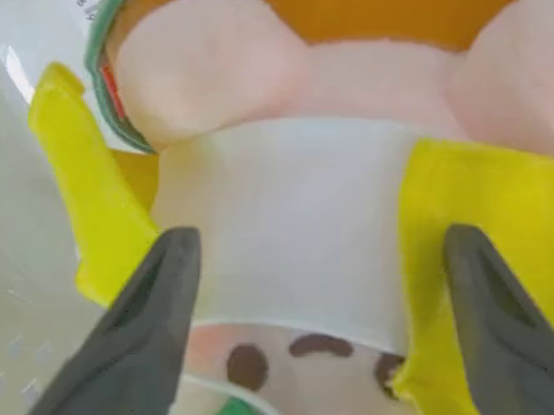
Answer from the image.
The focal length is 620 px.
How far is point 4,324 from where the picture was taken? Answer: 226 millimeters
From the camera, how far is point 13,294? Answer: 235 millimeters
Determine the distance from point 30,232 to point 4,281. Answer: 20 millimeters
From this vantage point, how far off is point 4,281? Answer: 234 millimeters
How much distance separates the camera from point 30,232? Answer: 241 millimeters
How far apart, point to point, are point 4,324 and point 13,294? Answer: 13 millimeters
